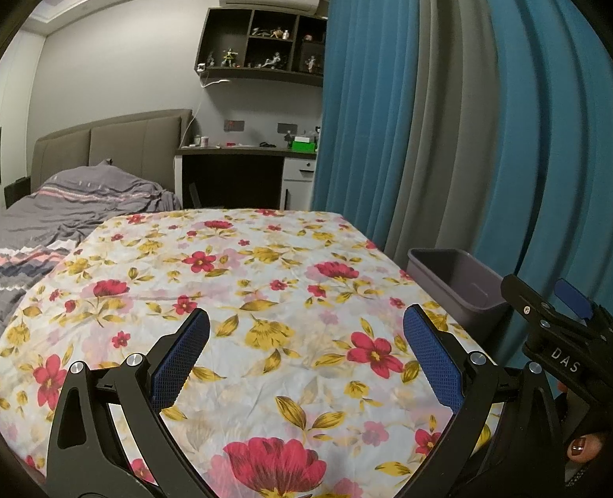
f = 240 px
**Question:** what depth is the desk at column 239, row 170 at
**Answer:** The camera is 161.9 centimeters from the desk at column 239, row 170.

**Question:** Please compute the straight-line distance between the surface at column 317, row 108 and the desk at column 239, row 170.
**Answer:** It's about 92.8 centimeters.

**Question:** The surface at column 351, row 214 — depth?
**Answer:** Its depth is about 105.7 centimeters.

